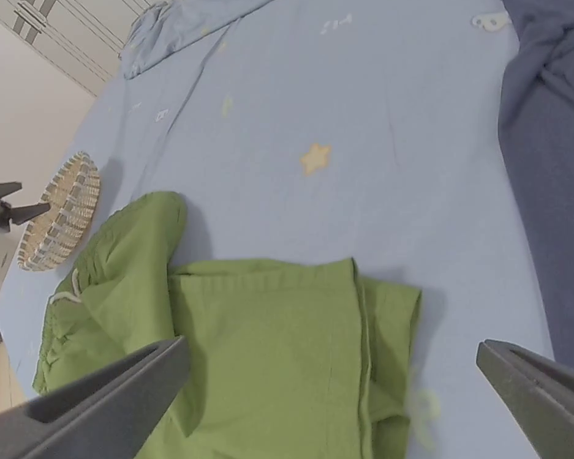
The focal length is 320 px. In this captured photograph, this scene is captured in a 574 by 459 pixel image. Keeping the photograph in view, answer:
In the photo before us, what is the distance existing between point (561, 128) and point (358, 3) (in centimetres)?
34.9

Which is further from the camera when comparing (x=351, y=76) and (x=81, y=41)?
(x=81, y=41)

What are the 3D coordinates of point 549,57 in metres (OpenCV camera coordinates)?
(0.210, -0.136, 0.180)

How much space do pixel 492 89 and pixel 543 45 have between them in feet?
0.198

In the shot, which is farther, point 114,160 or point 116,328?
point 114,160

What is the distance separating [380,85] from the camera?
29.0 cm

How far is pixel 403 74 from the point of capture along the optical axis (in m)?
0.278

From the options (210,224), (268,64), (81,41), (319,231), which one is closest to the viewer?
(319,231)

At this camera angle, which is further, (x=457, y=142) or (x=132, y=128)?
(x=132, y=128)

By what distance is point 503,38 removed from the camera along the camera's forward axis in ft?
0.731

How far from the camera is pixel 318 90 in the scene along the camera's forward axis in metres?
0.344

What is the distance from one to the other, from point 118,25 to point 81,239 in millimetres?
1479

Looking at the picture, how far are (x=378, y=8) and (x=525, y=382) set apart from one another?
1.452 ft

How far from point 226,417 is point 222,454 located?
29 mm

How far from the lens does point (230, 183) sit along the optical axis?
363 mm

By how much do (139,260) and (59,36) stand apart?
2173 millimetres

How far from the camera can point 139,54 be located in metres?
0.899

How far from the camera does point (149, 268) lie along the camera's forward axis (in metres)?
0.299

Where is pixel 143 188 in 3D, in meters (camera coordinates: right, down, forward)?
(-0.235, -0.063, 0.496)

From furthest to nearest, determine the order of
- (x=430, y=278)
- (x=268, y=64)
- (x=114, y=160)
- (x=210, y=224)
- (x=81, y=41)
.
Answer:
(x=81, y=41) > (x=114, y=160) > (x=268, y=64) > (x=210, y=224) > (x=430, y=278)

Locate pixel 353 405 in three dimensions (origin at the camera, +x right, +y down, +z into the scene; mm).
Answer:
(33, 96, 159)

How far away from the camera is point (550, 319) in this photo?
5.49 inches

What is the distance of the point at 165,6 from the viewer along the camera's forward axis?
3.290 feet
